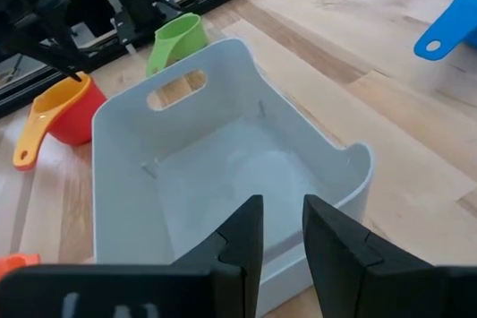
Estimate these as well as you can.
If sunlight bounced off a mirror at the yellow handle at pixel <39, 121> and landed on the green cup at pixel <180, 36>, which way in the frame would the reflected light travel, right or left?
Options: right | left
right
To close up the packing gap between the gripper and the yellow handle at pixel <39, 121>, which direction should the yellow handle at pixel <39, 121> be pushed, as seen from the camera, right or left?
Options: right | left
right
